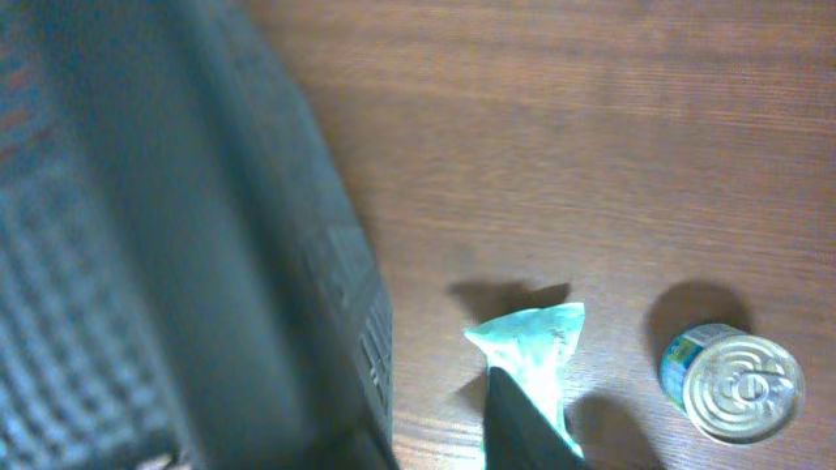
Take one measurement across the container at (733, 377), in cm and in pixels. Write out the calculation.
Physical size ≈ 7.3 cm
Opposite edges: (692, 421), (772, 342)
Size in the image = sqrt((772 - 692)^2 + (421 - 342)^2) = 112 px
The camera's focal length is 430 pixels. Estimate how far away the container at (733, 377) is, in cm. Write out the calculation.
Depth = focal length * physical size / size in the image = 430 * 7.3 / 112 = 28.0 cm
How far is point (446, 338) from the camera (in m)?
0.32
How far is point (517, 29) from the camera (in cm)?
30.4
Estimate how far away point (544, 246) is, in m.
0.31
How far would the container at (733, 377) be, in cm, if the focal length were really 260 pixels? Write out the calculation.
Depth = focal length * physical size / size in the image = 260 * 7.3 / 112 = 16.9 cm
